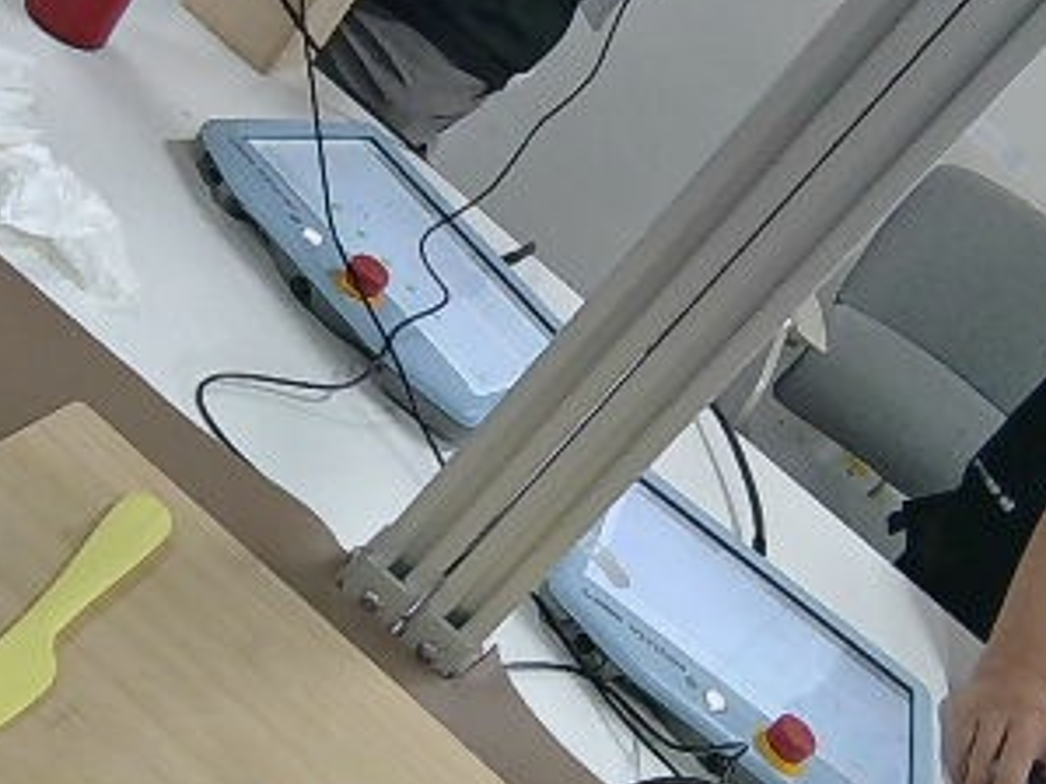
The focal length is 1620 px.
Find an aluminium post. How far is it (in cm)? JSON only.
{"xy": [862, 110], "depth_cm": 55.6}
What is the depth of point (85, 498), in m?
0.610
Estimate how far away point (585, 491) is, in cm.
63.5
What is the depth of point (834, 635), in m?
1.132
